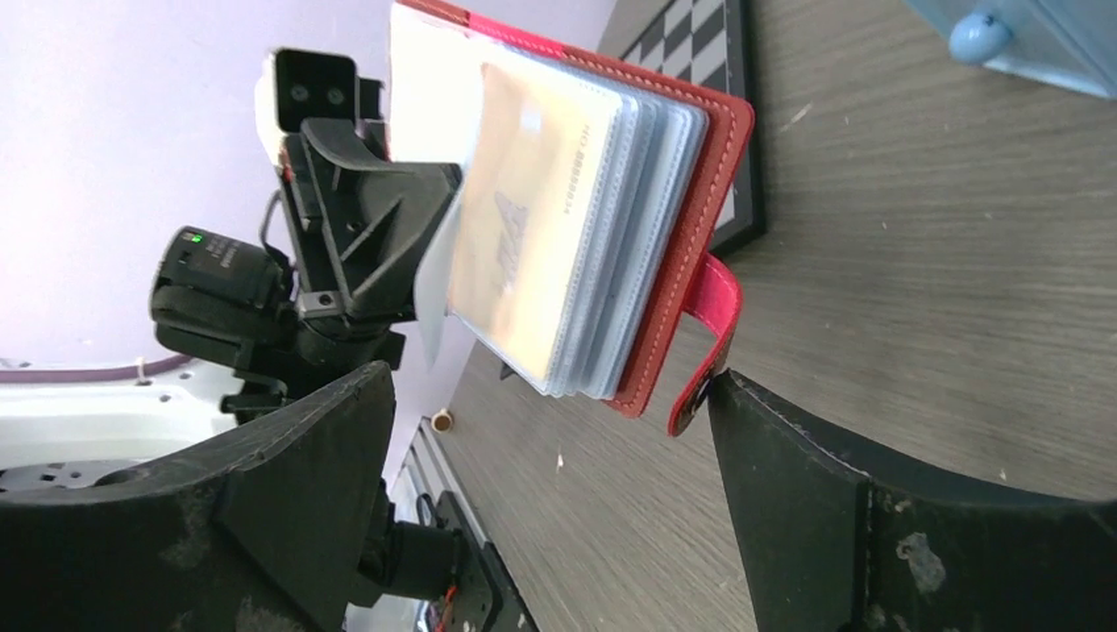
deeper of the orange-gold credit card and the chessboard	The chessboard.
length estimate for the orange-gold credit card	88 mm.
distance from camera to the card holder @ (696, 289)	159 mm.
